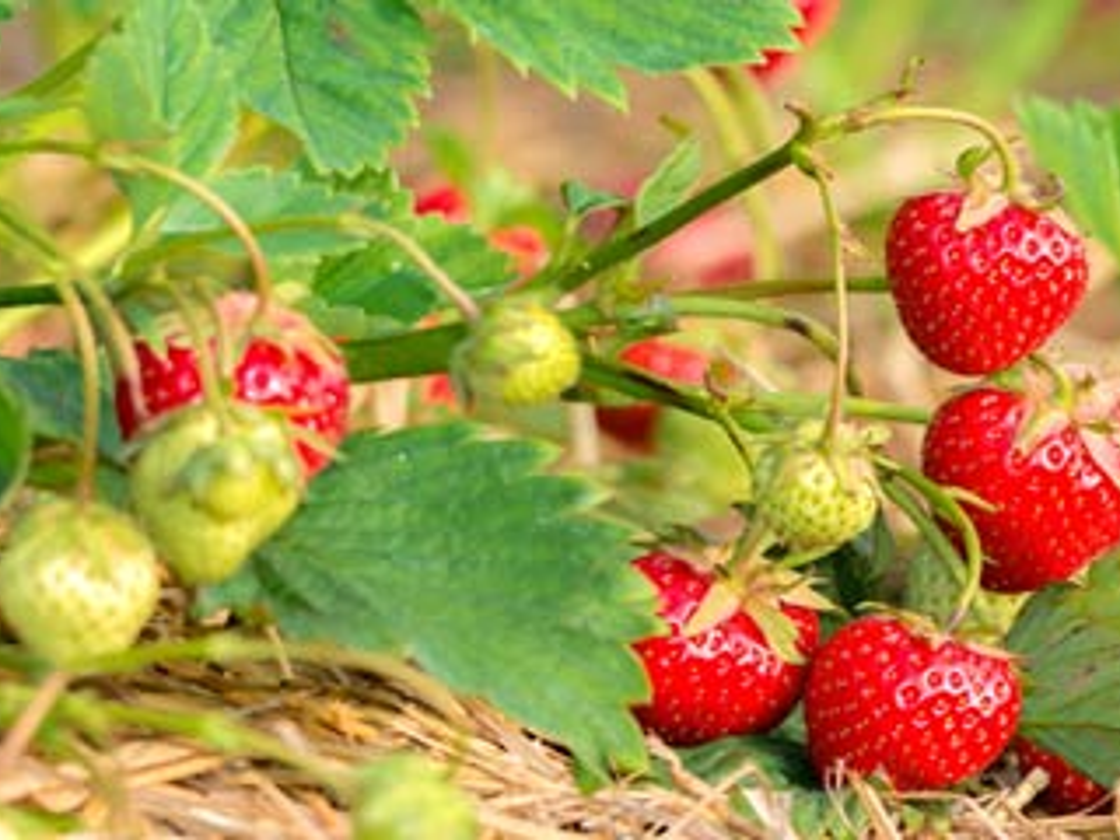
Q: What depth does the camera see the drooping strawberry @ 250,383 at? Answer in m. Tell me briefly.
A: The drooping strawberry @ 250,383 is at a depth of 0.659 metres.
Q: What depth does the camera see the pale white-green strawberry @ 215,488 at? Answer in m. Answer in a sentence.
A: The pale white-green strawberry @ 215,488 is at a depth of 0.628 metres.
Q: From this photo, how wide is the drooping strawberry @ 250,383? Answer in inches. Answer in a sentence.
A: The real width of the drooping strawberry @ 250,383 is roughly 1.2 inches.
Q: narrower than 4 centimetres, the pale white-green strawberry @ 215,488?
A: yes
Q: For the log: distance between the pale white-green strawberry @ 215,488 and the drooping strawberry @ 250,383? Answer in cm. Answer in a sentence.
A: The drooping strawberry @ 250,383 lies at a distance from the pale white-green strawberry @ 215,488 of about 3.4 centimetres.
